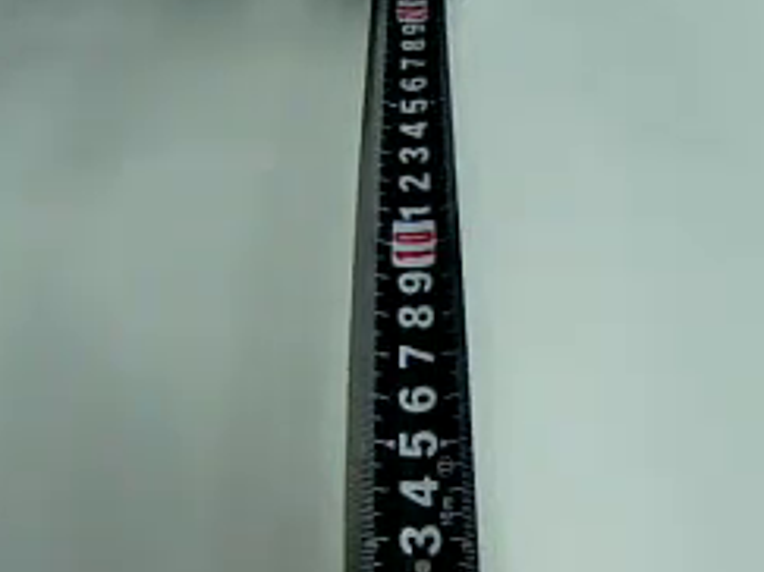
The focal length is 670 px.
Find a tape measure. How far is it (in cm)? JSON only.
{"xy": [413, 548], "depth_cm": 12.1}
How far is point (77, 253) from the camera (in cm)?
16.7
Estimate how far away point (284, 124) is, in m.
0.192
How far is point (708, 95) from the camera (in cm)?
21.5
